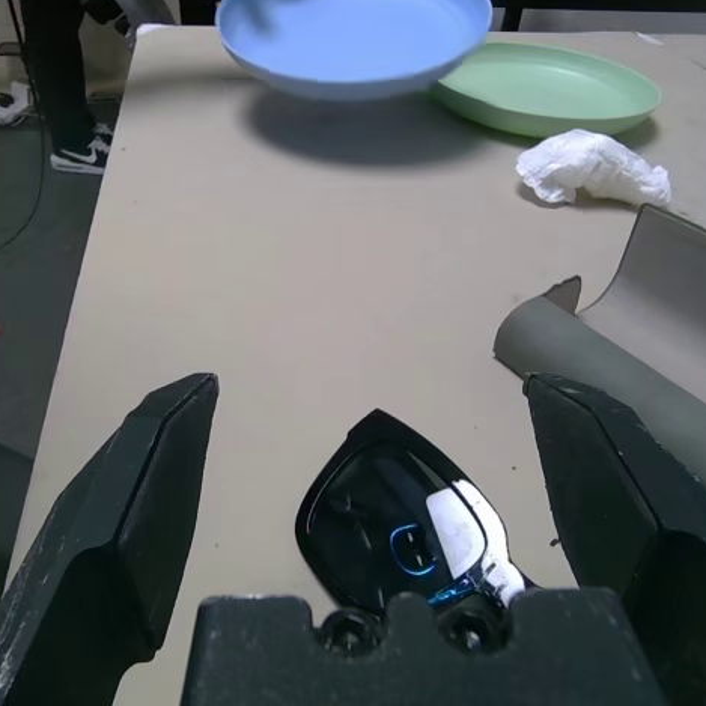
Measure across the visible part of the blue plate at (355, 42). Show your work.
Physical size ≈ 17.3 cm
Opposite edges: (223, 42), (482, 42)
Size in pixels = 482 − 223 = 259 px
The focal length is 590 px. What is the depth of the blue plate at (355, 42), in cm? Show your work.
Distance = focal length × physical size / size in pixels = 590 × 17.3 / 259 = 39.4 cm
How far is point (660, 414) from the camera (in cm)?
21.4
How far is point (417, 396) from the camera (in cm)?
24.3
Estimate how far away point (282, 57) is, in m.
0.411
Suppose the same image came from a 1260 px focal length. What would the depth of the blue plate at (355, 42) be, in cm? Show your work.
Distance = focal length × physical size / size in pixels = 1260 × 17.3 / 259 = 84.2 cm
